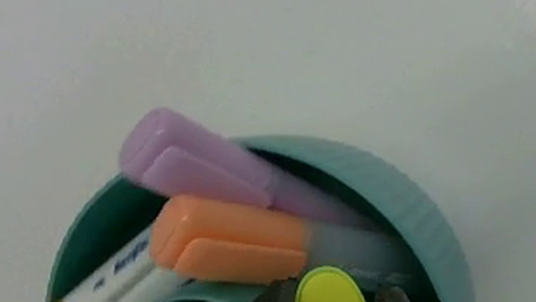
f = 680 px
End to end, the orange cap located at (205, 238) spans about 1.8 inches.
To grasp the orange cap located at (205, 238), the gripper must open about 0.8 inches.
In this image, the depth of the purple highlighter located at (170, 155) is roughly 6.7 inches.
